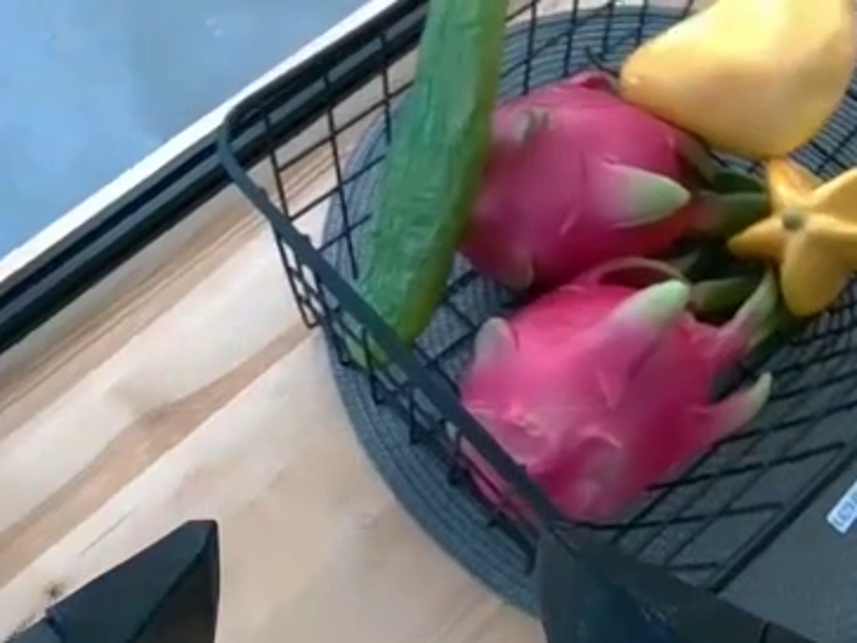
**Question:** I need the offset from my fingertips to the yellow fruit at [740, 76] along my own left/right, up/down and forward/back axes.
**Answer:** 165mm to the right, 85mm up and 256mm forward

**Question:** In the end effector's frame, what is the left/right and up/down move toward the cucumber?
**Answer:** 34mm to the right and 63mm up

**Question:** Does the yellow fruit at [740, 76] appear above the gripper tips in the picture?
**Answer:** yes

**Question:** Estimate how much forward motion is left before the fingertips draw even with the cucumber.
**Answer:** 216mm

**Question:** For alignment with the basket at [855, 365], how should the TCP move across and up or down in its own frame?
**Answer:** 249mm to the right and 42mm down

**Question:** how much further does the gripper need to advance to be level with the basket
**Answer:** 263mm

